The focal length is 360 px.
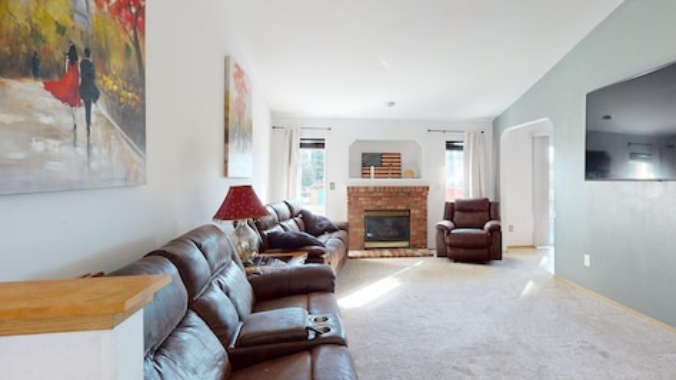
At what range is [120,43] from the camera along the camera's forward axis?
1.66 metres

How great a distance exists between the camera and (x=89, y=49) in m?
1.45

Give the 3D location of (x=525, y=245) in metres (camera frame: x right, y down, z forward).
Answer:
(3.45, 1.00, 6.20)

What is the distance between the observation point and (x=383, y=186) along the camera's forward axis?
20.5 ft

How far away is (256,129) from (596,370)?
4319 mm

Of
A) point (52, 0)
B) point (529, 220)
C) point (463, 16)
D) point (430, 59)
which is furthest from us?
point (529, 220)

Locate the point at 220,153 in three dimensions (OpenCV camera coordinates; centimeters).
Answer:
(-100, -33, 333)

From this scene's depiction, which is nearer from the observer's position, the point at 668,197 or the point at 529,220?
the point at 668,197

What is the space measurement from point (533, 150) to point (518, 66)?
2.51 metres

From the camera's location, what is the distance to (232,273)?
7.08 ft

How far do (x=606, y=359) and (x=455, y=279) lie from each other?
6.88 feet

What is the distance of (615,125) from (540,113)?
1621 mm

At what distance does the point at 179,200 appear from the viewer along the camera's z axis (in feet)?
8.02

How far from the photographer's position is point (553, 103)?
13.8ft

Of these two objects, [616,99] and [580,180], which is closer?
[616,99]

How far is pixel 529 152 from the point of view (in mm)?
6122

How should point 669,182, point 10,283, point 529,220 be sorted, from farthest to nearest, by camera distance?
point 529,220 → point 669,182 → point 10,283

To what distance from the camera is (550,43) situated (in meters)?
3.67

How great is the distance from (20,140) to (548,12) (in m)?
3.85

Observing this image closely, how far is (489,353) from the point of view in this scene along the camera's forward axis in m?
2.46

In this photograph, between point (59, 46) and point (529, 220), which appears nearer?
point (59, 46)

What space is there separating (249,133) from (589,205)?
12.6 ft

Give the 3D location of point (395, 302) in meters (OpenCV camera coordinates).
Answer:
(0.60, 1.12, 3.61)
